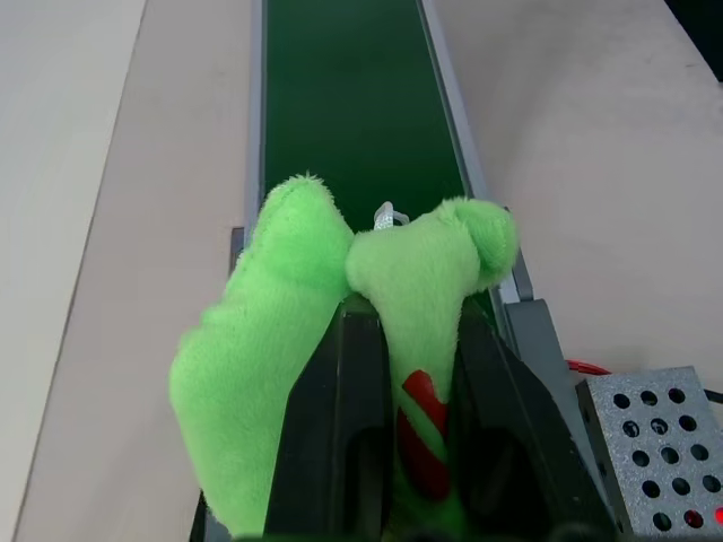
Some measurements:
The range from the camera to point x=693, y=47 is 27.6 cm.
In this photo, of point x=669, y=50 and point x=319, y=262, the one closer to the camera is point x=319, y=262.
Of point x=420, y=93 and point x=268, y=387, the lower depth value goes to point x=268, y=387.
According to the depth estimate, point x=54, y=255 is 26.5 cm from the camera.
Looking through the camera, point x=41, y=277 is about 25.8 cm away.
